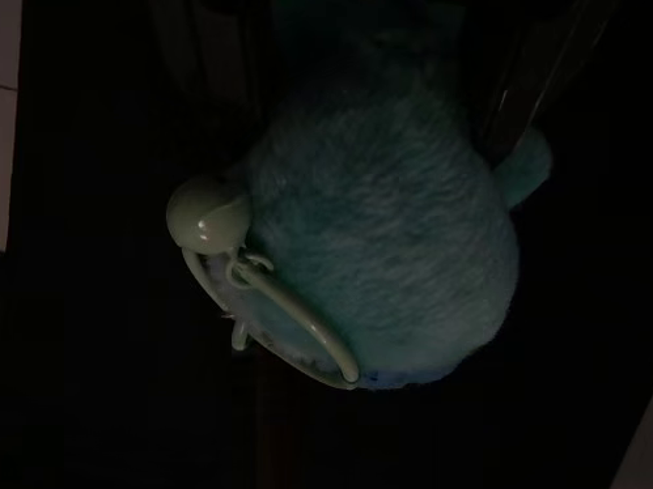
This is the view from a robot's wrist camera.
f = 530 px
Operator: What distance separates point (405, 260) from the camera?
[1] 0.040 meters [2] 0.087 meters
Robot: 2
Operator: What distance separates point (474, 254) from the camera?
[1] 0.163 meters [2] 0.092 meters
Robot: 2
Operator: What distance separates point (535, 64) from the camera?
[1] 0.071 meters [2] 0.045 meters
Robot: 1
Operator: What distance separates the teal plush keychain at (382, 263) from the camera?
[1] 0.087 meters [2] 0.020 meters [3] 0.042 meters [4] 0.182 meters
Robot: 1
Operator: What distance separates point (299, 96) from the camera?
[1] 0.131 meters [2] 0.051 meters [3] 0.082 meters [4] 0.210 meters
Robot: 3
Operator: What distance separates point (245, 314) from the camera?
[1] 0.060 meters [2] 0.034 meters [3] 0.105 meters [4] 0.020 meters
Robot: 3
